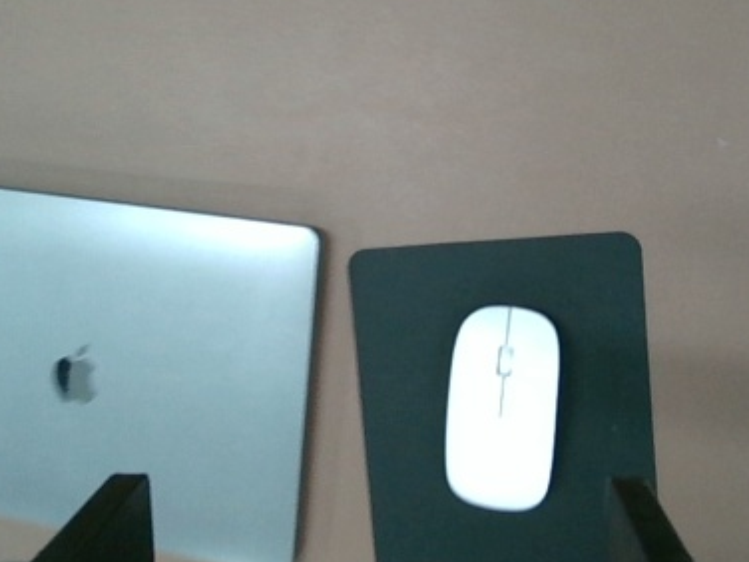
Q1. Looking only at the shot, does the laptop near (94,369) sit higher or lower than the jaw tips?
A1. higher

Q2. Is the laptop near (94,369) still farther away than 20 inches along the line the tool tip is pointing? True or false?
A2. false

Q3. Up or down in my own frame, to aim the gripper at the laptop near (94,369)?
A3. down

